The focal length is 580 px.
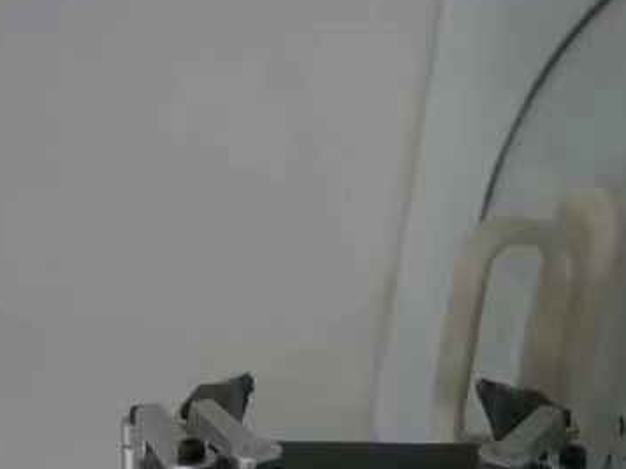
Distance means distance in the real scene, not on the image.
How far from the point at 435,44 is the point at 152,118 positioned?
0.230 metres

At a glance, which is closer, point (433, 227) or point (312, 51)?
point (433, 227)

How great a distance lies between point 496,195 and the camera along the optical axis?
0.307 m

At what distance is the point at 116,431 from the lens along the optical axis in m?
0.532

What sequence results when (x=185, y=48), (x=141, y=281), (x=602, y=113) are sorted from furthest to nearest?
(x=141, y=281) > (x=185, y=48) > (x=602, y=113)

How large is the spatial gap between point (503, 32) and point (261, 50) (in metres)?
0.199

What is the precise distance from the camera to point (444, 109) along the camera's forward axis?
41.6cm

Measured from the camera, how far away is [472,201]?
35.2 centimetres

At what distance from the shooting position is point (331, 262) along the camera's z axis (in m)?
0.504

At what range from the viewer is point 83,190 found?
0.472 meters

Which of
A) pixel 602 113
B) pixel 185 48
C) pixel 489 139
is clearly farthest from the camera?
pixel 185 48

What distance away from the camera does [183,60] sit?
0.452 m

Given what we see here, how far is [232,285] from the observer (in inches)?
19.83

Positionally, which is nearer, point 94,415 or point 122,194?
point 122,194

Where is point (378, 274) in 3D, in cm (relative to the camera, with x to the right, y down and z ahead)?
(5.9, 3.6, 50.9)

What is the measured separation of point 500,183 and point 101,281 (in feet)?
1.122

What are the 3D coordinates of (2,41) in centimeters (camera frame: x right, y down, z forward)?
(-22.8, -14.2, 43.8)

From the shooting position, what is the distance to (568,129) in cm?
24.5

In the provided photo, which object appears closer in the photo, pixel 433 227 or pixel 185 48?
pixel 433 227

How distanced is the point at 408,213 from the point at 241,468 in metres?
0.361

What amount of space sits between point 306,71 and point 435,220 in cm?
15.8

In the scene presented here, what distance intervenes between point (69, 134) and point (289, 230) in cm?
18.8

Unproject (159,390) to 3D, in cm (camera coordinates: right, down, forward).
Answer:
(-13.8, 14.1, 52.5)
